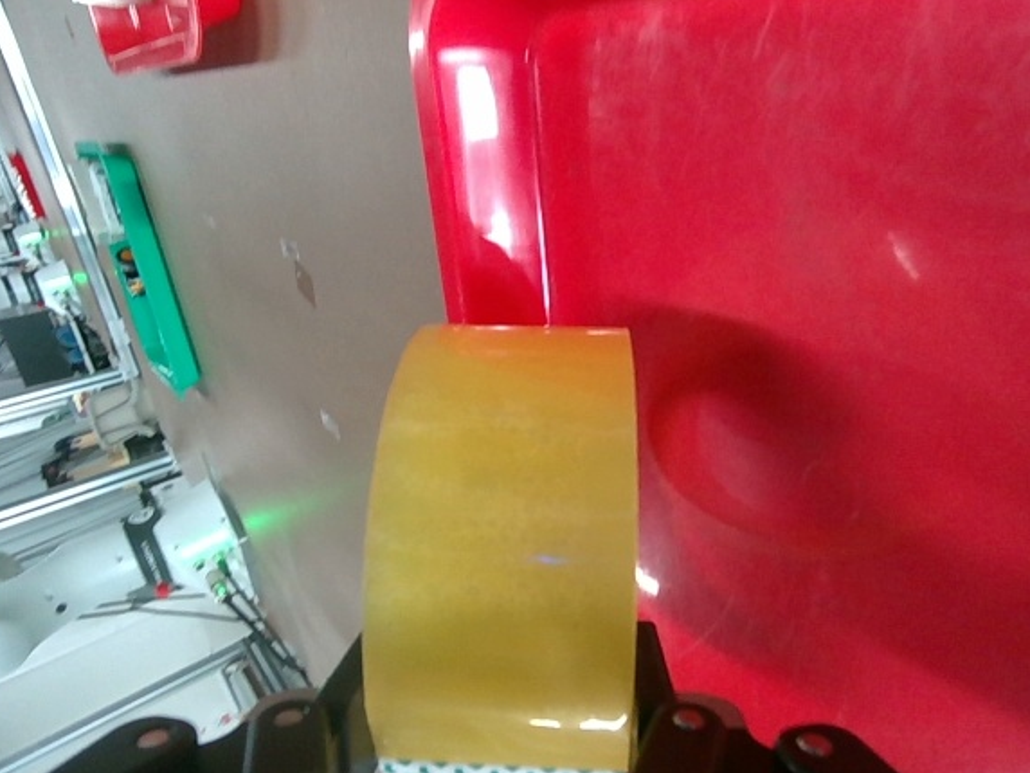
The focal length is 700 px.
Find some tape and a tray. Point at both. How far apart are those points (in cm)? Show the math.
Tape: pixel (503, 546), depth ≈ 11.8 cm
Tray: pixel (845, 242), depth ≈ 15.0 cm
Difference across the image ≈ 9.3 cm
Depth difference = 15.0 − 11.8 = 3.2 cm
Straight-line distance = √(difference across the image² + depth difference²) = √(9.3² + 3.2²) = 9.8 cm
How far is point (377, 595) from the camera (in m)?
0.12
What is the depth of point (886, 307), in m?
0.15
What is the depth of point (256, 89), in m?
0.41
